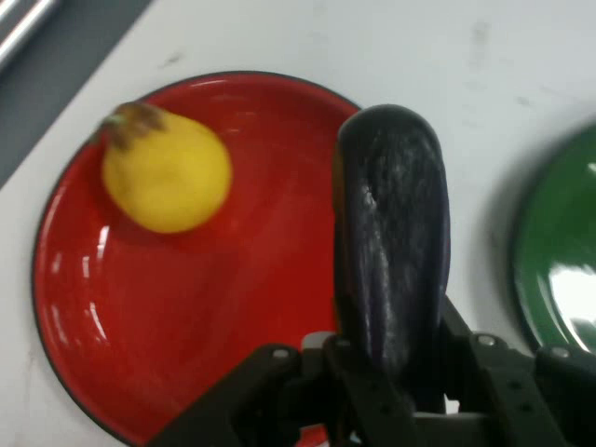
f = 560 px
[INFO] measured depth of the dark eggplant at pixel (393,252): 5.7 inches.
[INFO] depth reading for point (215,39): 14.9 inches.
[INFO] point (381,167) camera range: 5.8 inches.
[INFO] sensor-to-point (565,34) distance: 14.9 inches.
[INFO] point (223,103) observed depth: 13.7 inches.
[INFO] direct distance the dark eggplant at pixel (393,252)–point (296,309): 7.7 inches.
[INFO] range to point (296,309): 13.2 inches.
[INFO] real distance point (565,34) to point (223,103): 9.1 inches.
